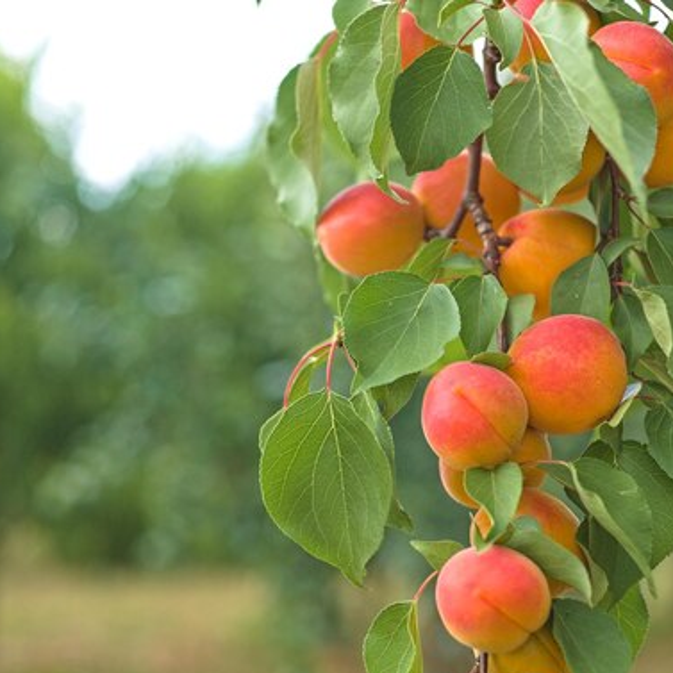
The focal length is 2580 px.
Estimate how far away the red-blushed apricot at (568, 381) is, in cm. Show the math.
Opposite edges: (568, 314), (568, 434)
Physical span ≈ 4.4 cm
Span in pixels = 434 - 314 = 120 px
Depth = focal length × physical span / span in pixels = 2580 × 4.4 / 120 = 94.6 cm
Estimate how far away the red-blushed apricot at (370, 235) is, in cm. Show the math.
Opposite edges: (315, 231), (425, 230)
Physical span ≈ 4.6 cm
Span in pixels = √((425 - 315)² + (231 - 230)²) = 110 px
Depth = focal length × physical span / span in pixels = 2580 × 4.6 / 110 = 107.9 cm
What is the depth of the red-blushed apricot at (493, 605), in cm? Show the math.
Opposite edges: (435, 599), (552, 599)
Physical span ≈ 4.2 cm
Span in pixels = 552 - 435 = 117 px
Depth = focal length × physical span / span in pixels = 2580 × 4.2 / 117 = 92.6 cm
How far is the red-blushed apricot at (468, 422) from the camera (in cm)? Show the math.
Opposite edges: (470, 361), (470, 469)
Physical span ≈ 3.9 cm
Span in pixels = 469 - 361 = 108 px
Depth = focal length × physical span / span in pixels = 2580 × 3.9 / 108 = 93.2 cm
